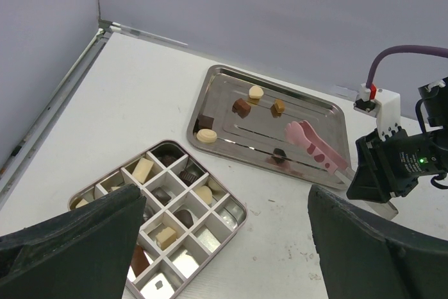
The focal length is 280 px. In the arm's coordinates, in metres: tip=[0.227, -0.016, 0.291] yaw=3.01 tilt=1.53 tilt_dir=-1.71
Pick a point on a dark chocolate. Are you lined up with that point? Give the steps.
Dark chocolate: pixel (159, 192)
Going straight down, the gripper lands at: (171, 289)
Gap right in the image ≈ -0.037 m
Gap up in the image ≈ 0.129 m
Image right, in the arm's axes = (cos(yaw), sin(yaw)) = (cos(3.01), sin(3.01)) = (-0.991, 0.131)
Image up, in the arm's axes = (-sin(yaw), cos(yaw)) = (-0.131, -0.991)
Move = gap right · image right + gap up · image up = -0.037 · (-0.991, 0.131) + 0.129 · (-0.131, -0.991) = (0.020, -0.133) m
Goal = tip + move = (0.227, -0.016) + (0.020, -0.133) = (0.247, -0.149) m
Distance to move = √(0.020² + (-0.133)²) = 0.134 m
Lined up (within 0.02 m)? 0.134 ≥ 0.02, so no
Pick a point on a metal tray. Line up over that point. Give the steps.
Metal tray: pixel (250, 136)
Going straight down, the gripper lands at: (171, 289)
Gap right in the image ≈ 0.120 m
Gap up in the image ≈ 0.301 m
Image right, in the arm's axes = (cos(yaw), sin(yaw)) = (cos(3.01), sin(3.01)) = (-0.991, 0.131)
Image up, in the arm's axes = (-sin(yaw), cos(yaw)) = (-0.131, -0.991)
Move = gap right · image right + gap up · image up = 0.120 · (-0.991, 0.131) + 0.301 · (-0.131, -0.991) = (-0.158, -0.283) m
Goal = tip + move = (0.227, -0.016) + (-0.158, -0.283) = (0.069, -0.299) m
Distance to move = √((-0.158)² + (-0.283)²) = 0.324 m
Already lined up (within 0.02 m)? 0.324 ≥ 0.02, so no
